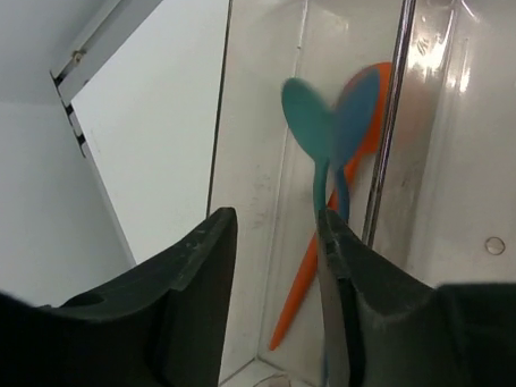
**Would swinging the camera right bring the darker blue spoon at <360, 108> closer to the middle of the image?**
yes

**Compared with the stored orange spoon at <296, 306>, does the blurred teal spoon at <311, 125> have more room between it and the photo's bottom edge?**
yes

